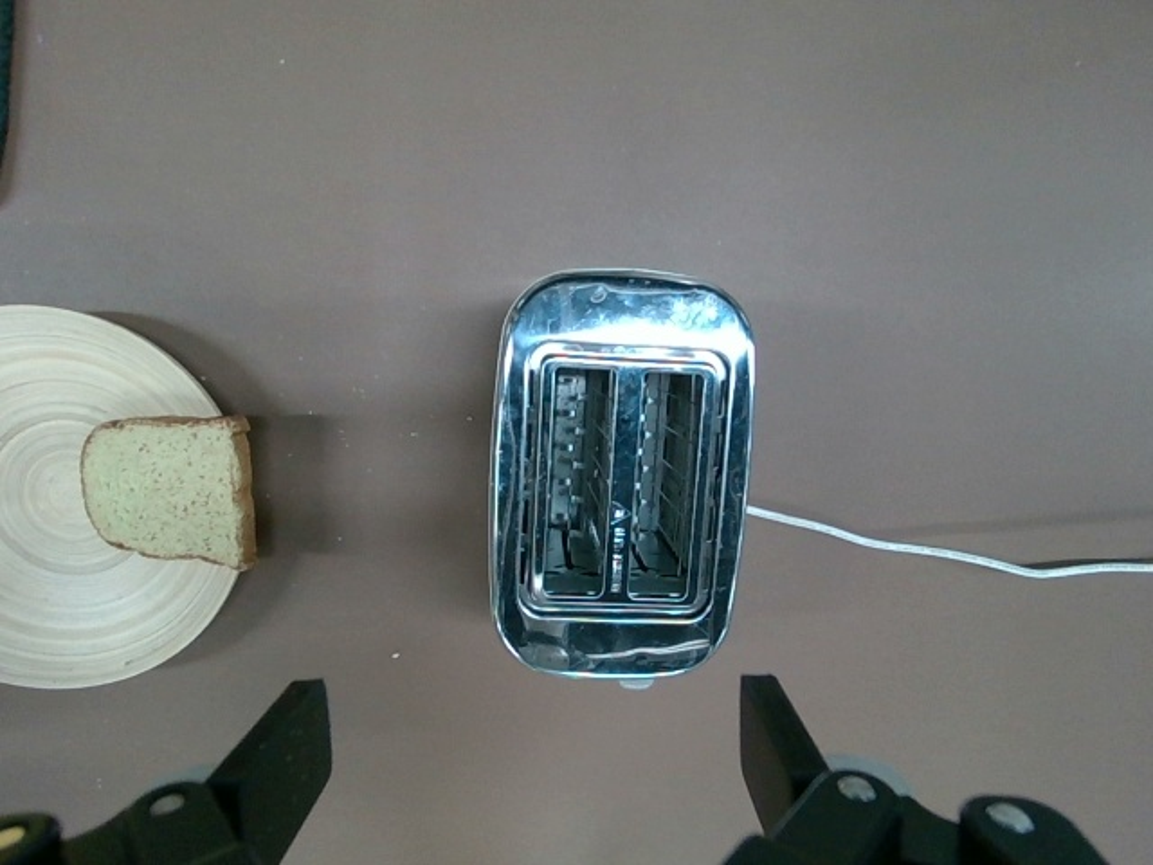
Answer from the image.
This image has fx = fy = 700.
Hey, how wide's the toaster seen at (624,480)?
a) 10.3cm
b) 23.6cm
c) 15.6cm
c)
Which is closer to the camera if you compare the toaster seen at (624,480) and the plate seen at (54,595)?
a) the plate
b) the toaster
b)
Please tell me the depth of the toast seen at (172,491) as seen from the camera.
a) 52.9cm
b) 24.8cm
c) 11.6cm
a)
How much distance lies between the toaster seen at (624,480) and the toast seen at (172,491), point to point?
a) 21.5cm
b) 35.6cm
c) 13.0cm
b)
